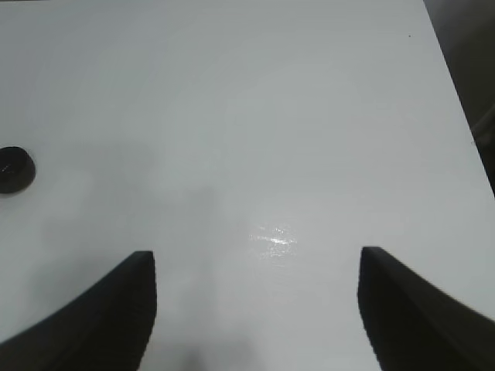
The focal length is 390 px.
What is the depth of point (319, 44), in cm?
54.4
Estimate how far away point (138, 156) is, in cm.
42.2
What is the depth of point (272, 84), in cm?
49.5
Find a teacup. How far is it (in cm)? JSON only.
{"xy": [15, 168], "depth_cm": 38.2}
